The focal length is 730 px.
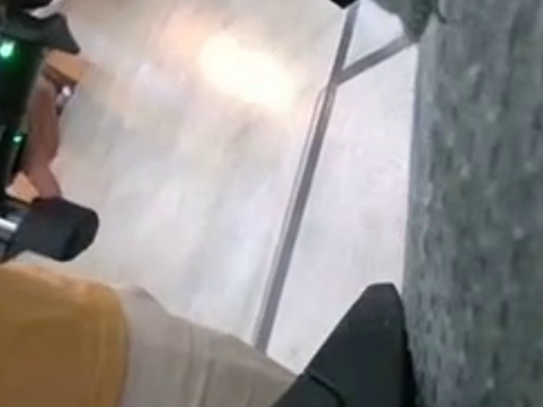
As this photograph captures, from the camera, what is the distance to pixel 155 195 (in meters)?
3.506

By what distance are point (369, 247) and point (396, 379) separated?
1.862 m

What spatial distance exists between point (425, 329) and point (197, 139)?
10.888 feet

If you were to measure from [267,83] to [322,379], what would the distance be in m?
2.990

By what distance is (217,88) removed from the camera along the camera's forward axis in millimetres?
3467

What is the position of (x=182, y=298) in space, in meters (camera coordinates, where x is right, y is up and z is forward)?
(-0.321, -0.349, 2.709)

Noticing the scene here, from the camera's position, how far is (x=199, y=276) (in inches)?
104.93

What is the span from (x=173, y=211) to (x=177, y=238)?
21.9 centimetres

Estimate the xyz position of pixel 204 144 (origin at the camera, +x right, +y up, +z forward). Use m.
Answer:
(-0.291, 0.266, 3.271)

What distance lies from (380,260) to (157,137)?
227.7 centimetres

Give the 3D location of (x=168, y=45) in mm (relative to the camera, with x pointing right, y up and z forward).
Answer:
(-627, 981, 4543)

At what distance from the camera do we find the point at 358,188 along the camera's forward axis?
82.06 inches

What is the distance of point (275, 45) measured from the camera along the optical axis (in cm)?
315.1

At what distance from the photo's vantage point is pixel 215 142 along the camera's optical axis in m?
3.170

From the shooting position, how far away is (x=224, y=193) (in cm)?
284.5

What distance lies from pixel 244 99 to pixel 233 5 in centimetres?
97.1

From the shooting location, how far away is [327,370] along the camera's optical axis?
0.075 metres

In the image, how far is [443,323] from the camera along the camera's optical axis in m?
0.075
